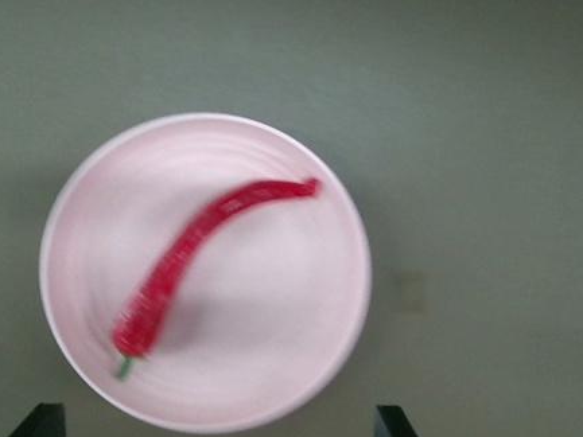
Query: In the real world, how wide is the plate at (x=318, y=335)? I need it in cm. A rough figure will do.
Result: 20cm.
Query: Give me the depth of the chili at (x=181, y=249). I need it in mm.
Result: 328mm.
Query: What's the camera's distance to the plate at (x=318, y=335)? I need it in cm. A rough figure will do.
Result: 34cm.
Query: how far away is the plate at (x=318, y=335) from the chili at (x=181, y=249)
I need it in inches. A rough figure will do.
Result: 4in.
